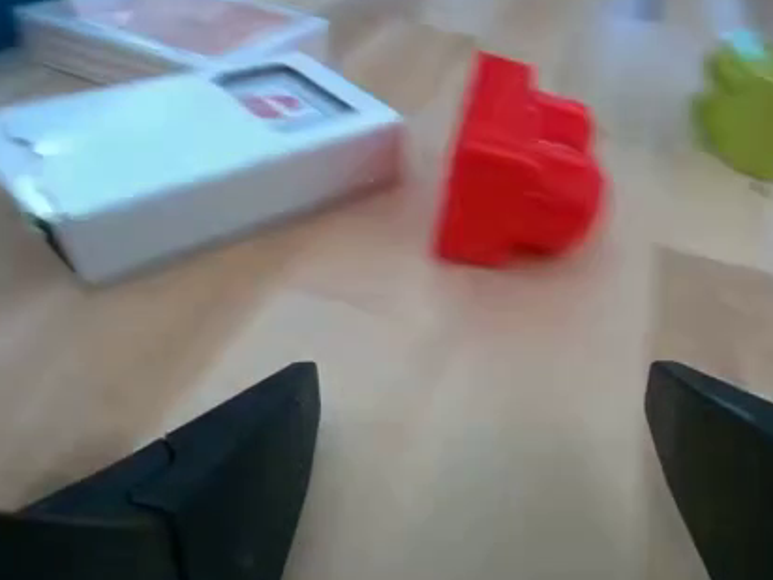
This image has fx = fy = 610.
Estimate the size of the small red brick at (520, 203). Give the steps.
Real size ≈ 4.9 cm
Opposite edges: (510, 265), (541, 91)
Size in the image = √((541 - 510)² + (265 - 91)²) = 177 px
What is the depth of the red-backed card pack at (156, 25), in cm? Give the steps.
Real size ≈ 9.9 cm
Opposite edges: (20, 43), (288, 9)
Size in the image = √((288 - 20)² + (43 - 9)²) = 270 px
Distance from the camera = focal length × real size / size in the image = 610 × 9.9 / 270 = 22.4 cm
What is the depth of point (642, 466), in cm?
11.5
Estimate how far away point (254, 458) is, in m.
0.076
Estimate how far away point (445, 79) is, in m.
0.251
